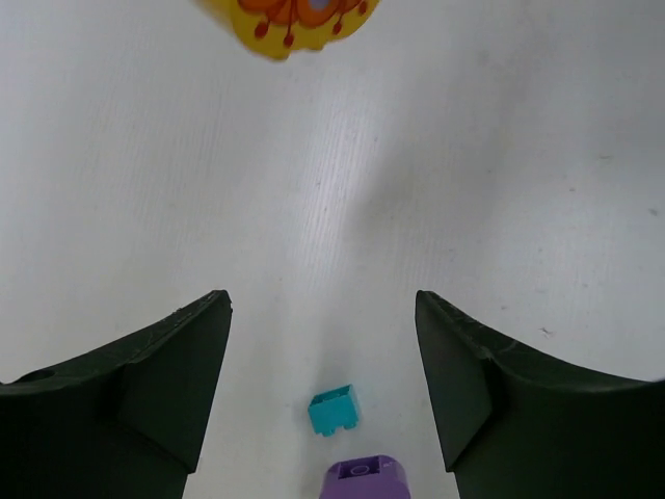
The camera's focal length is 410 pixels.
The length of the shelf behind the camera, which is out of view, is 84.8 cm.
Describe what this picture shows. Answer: A gripper's two black fingers reach over a pale, scuffed surface with a small teal block, a purple piece between them at the bottom, and a yellow object with an orange and red pattern at the top.
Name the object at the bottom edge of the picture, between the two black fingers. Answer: A purple toy block
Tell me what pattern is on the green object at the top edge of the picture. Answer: The object at the top edge is yellow rather than green, and it has an orange and red flower-like pattern.
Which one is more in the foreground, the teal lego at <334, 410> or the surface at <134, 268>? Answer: teal lego at <334, 410>
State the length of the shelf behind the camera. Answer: The shelf behind the camera is 84.8 cm long.
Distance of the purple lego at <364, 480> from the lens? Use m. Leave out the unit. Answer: 0.272
